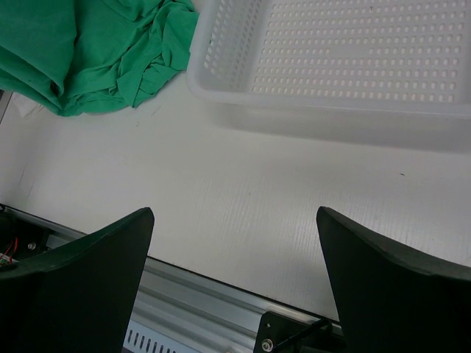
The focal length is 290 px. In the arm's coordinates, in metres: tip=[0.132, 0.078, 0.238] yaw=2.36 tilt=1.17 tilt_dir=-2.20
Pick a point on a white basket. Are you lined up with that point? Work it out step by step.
White basket: at (391, 55)
Where the gripper would land if it went straight down: (299, 238)
Gap right in the picture ≈ 0.132 m
Gap up in the picture ≈ 0.229 m
Picture right, in the arm's axes = (cos(yaw), sin(yaw)) = (cos(2.36), sin(2.36)) = (-0.710, 0.704)
Picture up, in the arm's axes = (-sin(yaw), cos(yaw)) = (-0.704, -0.710)
Move = gap right × picture right + gap up × picture up = 0.132 × (-0.710, 0.704) + 0.229 × (-0.704, -0.710) = (-0.255, -0.070) m
New position = tip + move = (0.132, 0.078) + (-0.255, -0.070) = (-0.123, 0.008) m
Distance to move = √((-0.255)² + (-0.070)²) = 0.264 m
Lined up (within 0.02 m)? 0.264 ≥ 0.02, so no
